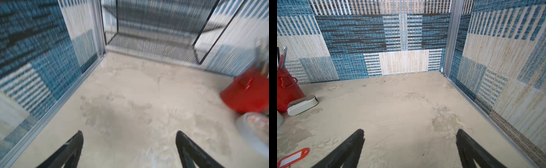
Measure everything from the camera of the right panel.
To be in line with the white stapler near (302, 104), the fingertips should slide 322 millimetres left.
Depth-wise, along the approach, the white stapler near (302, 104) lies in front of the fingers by 168 millimetres.
